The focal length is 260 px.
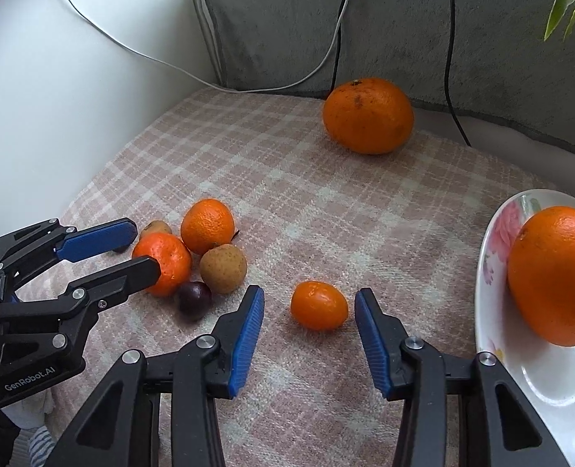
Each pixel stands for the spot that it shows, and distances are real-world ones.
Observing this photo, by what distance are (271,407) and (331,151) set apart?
0.192 metres

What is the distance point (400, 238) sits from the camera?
5.82 inches

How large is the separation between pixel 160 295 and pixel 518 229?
22.2 centimetres

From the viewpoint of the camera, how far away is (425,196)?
16.3 cm

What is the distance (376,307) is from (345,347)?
0.034 meters

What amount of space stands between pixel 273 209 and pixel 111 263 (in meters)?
0.147

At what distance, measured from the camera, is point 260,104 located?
29.0 centimetres

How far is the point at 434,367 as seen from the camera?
0.061 metres

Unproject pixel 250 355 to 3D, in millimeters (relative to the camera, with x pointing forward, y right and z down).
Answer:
(90, -15, 46)

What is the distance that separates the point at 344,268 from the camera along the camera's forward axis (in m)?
0.145

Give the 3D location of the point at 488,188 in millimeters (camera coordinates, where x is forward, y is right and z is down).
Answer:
(154, 157, -35)

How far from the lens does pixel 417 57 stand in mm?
177

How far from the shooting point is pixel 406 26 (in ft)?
0.519

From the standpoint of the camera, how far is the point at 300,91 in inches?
11.83

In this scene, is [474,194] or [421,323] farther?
[474,194]

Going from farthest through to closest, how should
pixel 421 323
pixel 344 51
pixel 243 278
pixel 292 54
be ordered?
pixel 292 54, pixel 344 51, pixel 243 278, pixel 421 323

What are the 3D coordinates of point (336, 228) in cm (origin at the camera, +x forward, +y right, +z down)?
(16.3, 3.1, -0.3)

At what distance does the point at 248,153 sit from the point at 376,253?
0.490 ft

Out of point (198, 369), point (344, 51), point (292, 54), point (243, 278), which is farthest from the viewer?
point (292, 54)

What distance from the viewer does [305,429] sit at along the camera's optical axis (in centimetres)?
9.6

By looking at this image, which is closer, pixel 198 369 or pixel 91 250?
pixel 198 369

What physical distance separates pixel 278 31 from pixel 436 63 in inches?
7.47

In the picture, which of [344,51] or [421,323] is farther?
[344,51]
